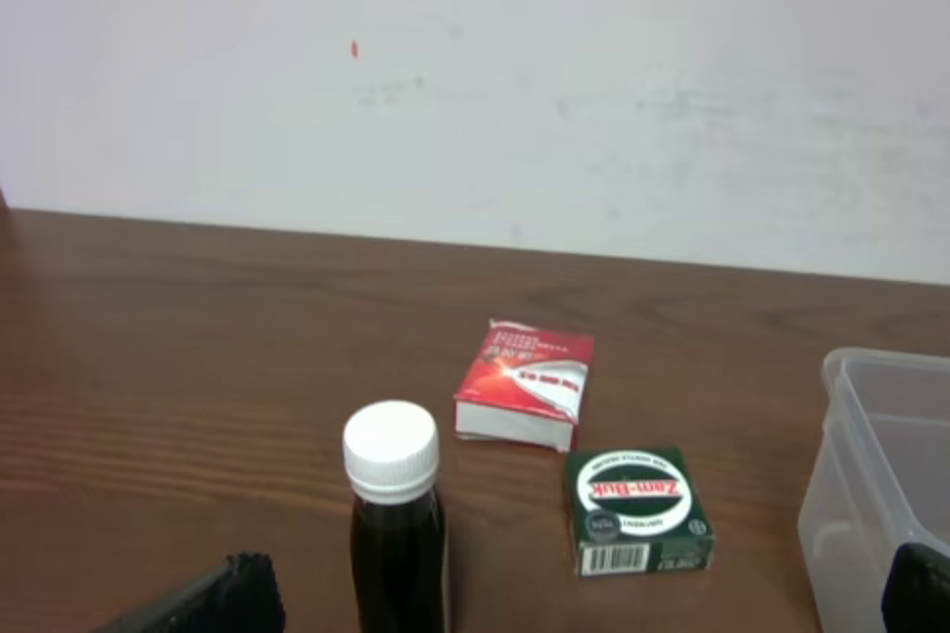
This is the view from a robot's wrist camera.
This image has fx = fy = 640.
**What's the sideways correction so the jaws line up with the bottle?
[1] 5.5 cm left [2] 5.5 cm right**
1

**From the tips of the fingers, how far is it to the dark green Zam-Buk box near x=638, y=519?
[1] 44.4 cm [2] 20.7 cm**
2

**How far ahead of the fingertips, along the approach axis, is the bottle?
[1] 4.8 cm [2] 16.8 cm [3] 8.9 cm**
3

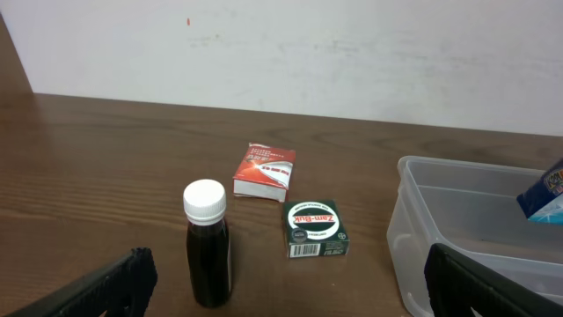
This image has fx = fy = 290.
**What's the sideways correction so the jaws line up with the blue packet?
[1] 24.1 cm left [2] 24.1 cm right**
2

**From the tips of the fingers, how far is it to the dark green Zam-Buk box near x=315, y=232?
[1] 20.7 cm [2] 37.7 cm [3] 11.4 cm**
1

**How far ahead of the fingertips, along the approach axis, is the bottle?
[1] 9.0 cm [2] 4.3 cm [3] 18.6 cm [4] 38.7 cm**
1

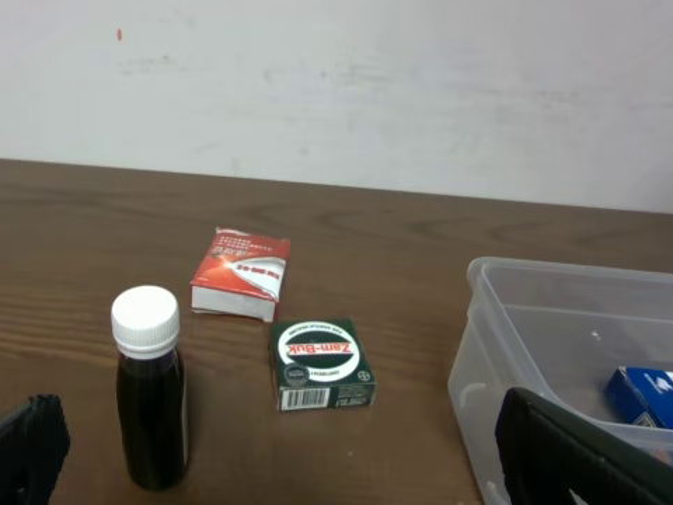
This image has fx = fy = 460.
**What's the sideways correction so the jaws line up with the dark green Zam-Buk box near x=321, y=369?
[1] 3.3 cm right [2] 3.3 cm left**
1

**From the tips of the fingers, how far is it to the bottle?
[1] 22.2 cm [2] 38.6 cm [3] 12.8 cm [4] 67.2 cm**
3

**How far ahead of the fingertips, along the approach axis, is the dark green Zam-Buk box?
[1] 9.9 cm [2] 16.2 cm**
2

